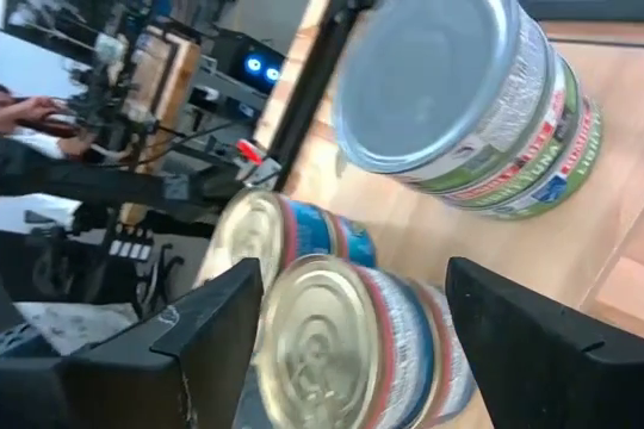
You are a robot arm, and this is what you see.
To be horizontally centred in the wrist-camera photo, does the green-labelled tin at column 568, row 174 need to move right or left? left
The green-labelled tin at column 568, row 174 is where the blue-and-red labelled tin at column 355, row 248 has to end up. Which way does it move, left or right? right
Which way does the green-labelled tin at column 568, row 174 have to go in the picture to reach the blue-and-red labelled tin at column 355, row 248? Up or down? down
To reach where the blue-and-red labelled tin at column 355, row 248 sits, must the green-labelled tin at column 568, row 174 move closer to the camera or farther from the camera? farther
